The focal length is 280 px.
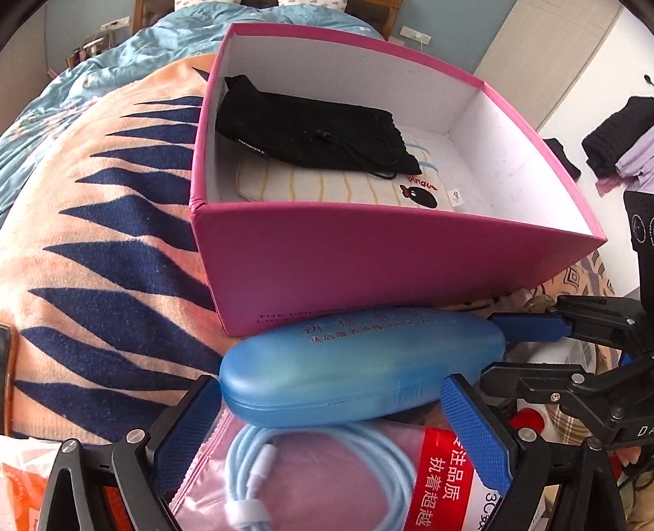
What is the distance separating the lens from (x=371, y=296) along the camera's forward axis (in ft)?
0.425

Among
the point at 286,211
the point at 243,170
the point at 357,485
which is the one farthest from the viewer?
the point at 243,170

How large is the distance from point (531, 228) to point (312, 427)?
12.8cm

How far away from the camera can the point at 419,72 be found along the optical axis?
0.796 ft

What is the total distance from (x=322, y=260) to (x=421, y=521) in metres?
0.113

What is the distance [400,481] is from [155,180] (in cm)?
25.6

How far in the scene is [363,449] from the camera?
10.2 cm

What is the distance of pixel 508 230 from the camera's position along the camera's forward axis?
94 millimetres

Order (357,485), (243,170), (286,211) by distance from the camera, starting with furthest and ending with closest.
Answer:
1. (243,170)
2. (357,485)
3. (286,211)

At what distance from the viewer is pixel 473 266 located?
123 millimetres

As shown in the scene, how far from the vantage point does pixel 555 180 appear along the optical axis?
19.4cm

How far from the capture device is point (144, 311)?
0.137 meters

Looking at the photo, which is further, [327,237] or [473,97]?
[473,97]

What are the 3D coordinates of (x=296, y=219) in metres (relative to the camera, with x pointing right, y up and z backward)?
(-0.008, 0.012, -0.069)

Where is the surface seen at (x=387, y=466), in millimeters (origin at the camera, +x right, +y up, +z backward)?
(26, -86, -94)

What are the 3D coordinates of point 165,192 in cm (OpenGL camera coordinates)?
(-12.4, 6.0, -18.4)

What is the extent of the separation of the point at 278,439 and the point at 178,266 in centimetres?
11.6

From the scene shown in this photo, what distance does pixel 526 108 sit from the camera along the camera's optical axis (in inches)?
52.60

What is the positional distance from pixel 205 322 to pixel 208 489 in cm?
9.0

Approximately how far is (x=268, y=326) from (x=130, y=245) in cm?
11.3

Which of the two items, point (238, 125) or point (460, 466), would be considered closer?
point (460, 466)

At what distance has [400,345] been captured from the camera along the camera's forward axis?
0.370ft

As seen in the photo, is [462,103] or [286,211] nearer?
[286,211]
